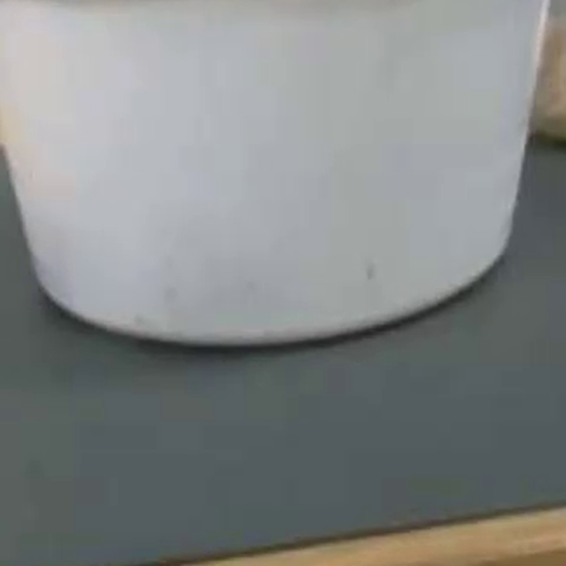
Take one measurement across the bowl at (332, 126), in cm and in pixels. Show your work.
Physical span: about 17.7 cm
Opposite edges: (3, 151), (529, 112)
Apparent span = sqrt((529 - 3)^2 + (151 - 112)^2) = 527 px
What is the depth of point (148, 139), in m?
0.242
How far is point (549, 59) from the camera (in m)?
0.426
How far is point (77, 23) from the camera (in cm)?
23.4
